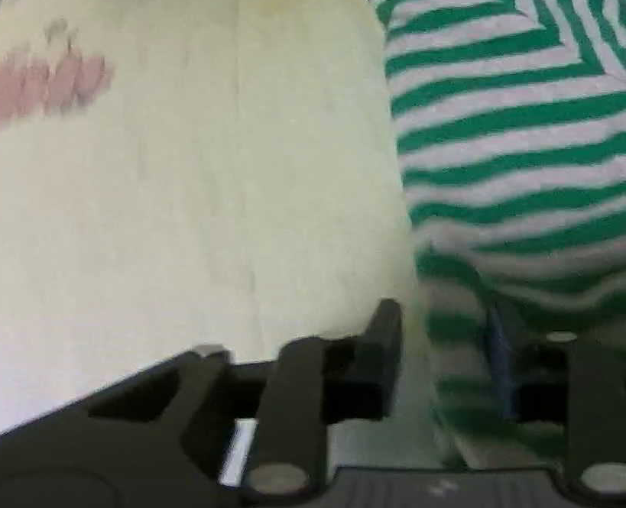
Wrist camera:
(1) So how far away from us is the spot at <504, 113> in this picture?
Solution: 20.7 centimeters.
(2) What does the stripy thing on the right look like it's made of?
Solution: Soft fabric
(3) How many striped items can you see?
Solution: Just one
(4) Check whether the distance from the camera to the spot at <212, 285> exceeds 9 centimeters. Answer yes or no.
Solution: Yes.
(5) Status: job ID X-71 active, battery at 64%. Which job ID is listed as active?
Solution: The active job ID is X-71.
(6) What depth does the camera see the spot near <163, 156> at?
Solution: 25.6 centimeters.
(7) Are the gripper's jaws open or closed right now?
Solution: The gripper is open, with a gap between its two fingers.
